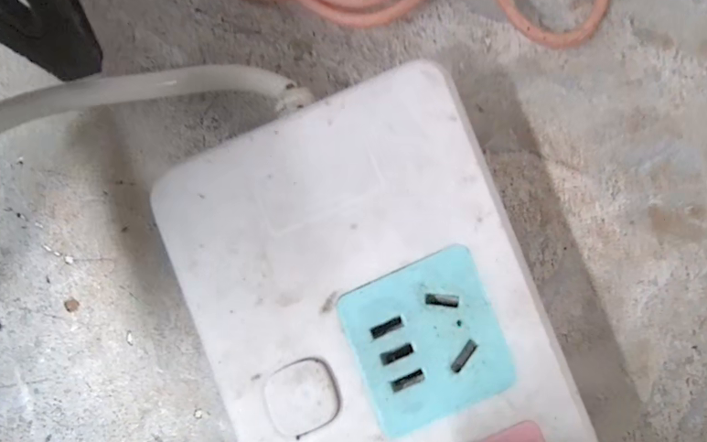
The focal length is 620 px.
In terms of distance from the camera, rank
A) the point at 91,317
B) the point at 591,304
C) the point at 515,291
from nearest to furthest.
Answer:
1. the point at 515,291
2. the point at 591,304
3. the point at 91,317

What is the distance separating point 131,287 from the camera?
0.192m

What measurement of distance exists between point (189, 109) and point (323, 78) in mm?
40

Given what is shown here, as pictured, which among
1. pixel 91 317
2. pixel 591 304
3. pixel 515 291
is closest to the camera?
pixel 515 291

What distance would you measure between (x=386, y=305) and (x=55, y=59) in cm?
10.4

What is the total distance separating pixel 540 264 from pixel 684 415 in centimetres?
5.7

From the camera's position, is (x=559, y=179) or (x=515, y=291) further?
(x=559, y=179)

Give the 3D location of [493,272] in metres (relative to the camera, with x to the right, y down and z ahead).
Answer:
(0.033, 0.012, 0.142)

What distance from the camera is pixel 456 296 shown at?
14.3cm

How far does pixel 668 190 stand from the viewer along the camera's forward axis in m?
0.166

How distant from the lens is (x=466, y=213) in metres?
0.146

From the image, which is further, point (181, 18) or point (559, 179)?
point (181, 18)

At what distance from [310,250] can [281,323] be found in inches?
0.69

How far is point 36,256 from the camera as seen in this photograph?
0.653ft

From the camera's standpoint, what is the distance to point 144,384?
185 millimetres

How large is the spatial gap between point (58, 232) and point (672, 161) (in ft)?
0.584

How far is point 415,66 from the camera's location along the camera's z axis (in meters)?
0.155

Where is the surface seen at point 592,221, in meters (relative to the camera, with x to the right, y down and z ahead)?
(0.069, 0.000, 0.169)

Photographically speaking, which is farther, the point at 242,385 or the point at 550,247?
the point at 550,247

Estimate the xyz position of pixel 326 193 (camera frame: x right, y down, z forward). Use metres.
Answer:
(-0.005, -0.005, 0.154)

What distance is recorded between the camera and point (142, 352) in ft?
0.614

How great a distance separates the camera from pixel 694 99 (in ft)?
0.556

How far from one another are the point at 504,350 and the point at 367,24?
10.1 centimetres
